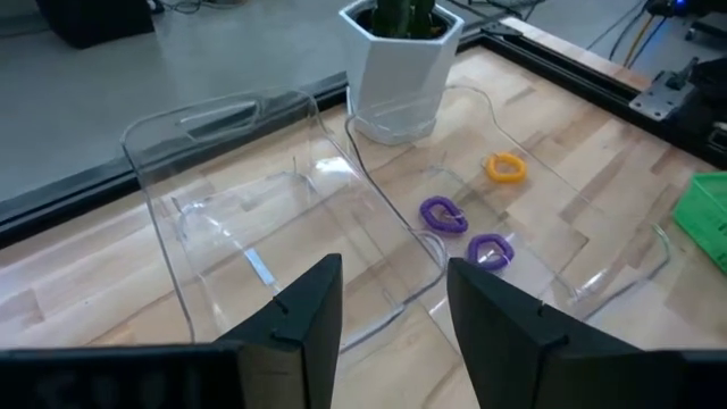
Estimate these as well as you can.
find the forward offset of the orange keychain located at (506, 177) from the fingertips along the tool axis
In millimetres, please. 346 mm
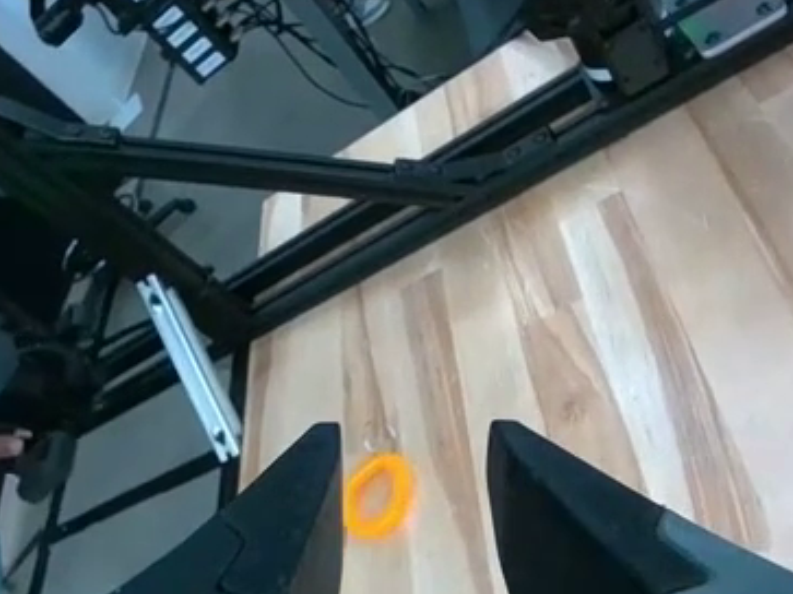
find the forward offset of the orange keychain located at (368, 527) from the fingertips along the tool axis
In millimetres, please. 261 mm
